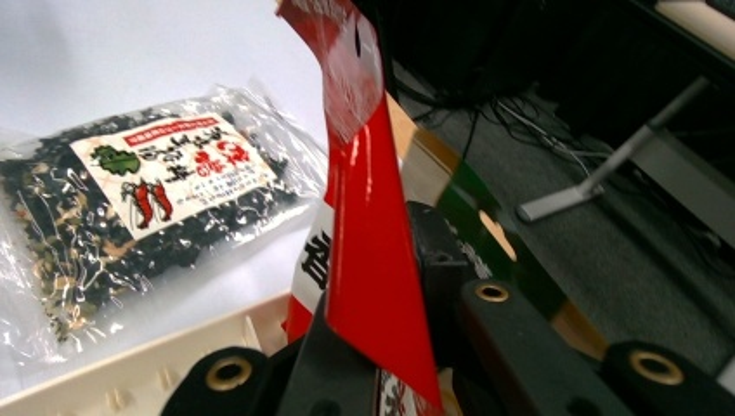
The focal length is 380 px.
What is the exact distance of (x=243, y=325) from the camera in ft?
0.744

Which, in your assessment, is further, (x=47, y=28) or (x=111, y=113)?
(x=47, y=28)

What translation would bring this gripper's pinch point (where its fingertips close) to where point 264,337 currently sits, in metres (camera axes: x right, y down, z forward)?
(-0.074, 0.073, 0.127)

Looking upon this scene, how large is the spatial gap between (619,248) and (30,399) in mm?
1747

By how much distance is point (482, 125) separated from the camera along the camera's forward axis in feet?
5.691

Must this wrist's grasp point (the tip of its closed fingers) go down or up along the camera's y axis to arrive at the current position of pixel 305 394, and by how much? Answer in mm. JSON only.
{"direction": "down", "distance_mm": 18}

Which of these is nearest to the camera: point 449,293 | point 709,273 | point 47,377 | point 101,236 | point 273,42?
point 449,293

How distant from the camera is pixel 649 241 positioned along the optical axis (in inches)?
61.13

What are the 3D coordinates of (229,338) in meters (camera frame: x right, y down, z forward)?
(-0.084, 0.080, 0.231)

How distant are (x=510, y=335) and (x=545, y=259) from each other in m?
1.428

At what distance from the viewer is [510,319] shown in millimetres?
64

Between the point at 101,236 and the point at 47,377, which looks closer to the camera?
the point at 47,377

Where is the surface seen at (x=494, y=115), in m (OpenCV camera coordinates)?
(0.622, -0.455, 1.814)

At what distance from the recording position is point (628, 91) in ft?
5.486

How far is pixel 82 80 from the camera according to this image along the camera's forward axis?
1.184ft

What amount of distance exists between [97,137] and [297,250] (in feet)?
0.588

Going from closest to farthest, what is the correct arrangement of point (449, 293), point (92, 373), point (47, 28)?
point (449, 293) → point (92, 373) → point (47, 28)

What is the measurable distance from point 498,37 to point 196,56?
131.8 centimetres

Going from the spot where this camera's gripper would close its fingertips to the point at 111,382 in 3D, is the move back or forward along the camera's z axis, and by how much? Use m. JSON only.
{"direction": "forward", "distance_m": 0.084}

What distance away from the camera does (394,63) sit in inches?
68.12

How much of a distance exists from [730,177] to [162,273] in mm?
1690

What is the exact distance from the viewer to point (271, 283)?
0.949 ft

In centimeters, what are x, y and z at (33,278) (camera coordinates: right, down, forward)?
(-21.1, 4.4, 23.7)

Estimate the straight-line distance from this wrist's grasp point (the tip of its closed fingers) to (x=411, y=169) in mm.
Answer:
86

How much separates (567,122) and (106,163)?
6.900 ft

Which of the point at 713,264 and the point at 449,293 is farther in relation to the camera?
the point at 713,264

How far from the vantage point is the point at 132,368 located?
0.652 feet
